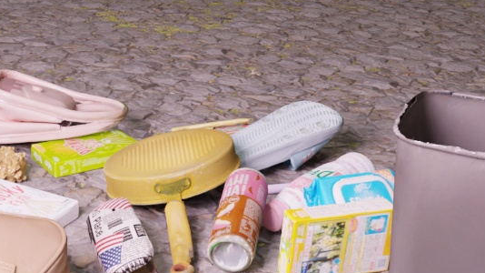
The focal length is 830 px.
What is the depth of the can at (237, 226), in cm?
104.3
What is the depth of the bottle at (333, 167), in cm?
115.0
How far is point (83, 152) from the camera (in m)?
1.29
